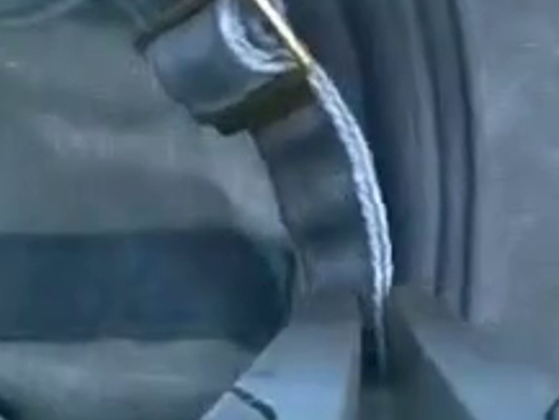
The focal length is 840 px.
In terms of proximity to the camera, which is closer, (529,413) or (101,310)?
(529,413)

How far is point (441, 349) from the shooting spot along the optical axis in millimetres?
85

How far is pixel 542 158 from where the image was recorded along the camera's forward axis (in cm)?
12.6

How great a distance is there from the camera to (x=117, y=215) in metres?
0.121

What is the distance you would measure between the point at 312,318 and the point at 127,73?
5.1 cm

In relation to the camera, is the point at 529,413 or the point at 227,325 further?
the point at 227,325

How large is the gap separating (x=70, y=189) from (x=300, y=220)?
33 millimetres

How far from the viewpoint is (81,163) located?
12.2 cm

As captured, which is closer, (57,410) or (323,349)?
(323,349)

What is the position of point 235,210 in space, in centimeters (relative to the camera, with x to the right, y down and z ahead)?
(-0.6, 0.0, 12.2)

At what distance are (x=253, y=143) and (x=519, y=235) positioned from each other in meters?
0.042

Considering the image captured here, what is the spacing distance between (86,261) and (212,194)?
0.020 meters

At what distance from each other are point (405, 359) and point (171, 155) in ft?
0.158

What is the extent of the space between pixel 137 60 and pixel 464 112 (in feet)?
0.162

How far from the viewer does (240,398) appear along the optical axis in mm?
73

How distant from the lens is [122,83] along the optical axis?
0.122 metres

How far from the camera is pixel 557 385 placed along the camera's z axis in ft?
0.250

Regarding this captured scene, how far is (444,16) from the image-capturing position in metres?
0.125

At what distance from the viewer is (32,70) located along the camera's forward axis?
12.3cm

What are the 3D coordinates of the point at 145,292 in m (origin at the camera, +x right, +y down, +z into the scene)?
(-0.019, 0.012, 0.120)

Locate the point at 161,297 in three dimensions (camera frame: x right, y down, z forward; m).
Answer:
(-0.017, 0.012, 0.120)
